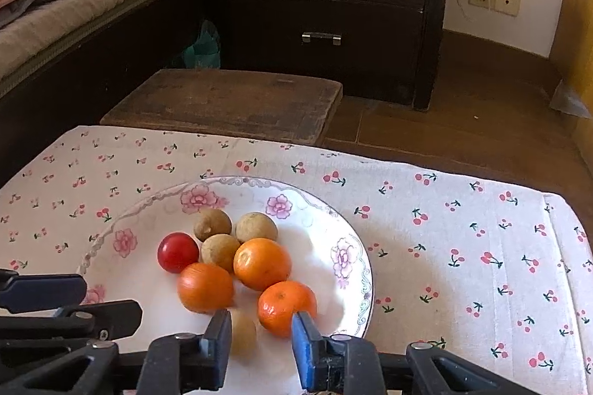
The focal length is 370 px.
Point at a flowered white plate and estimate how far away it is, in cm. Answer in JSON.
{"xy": [356, 255], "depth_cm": 22.0}
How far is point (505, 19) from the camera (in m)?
0.849
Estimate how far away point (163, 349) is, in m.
0.090
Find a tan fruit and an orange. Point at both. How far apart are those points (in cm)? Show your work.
Tan fruit: pixel (244, 331), depth: about 20.3 cm
Orange: pixel (205, 288), depth: about 20.9 cm
Gap in the image plane: about 3.2 cm
Depth gap = 20.9 - 20.3 = 0.6 cm
Total distance = sqrt(gap in the image plane^2 + depth gap^2) = sqrt(3.2^2 + 0.6^2) = 3.3 cm
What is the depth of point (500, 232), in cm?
25.5
